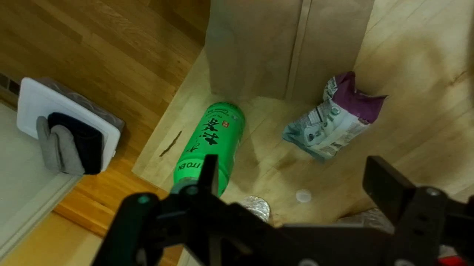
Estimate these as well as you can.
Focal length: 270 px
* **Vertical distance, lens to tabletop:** 36.9 centimeters
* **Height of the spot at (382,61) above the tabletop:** 0.0 centimeters
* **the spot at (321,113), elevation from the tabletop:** 2.5 centimeters
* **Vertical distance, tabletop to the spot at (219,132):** 8.4 centimeters
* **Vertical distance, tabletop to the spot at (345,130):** 6.1 centimeters
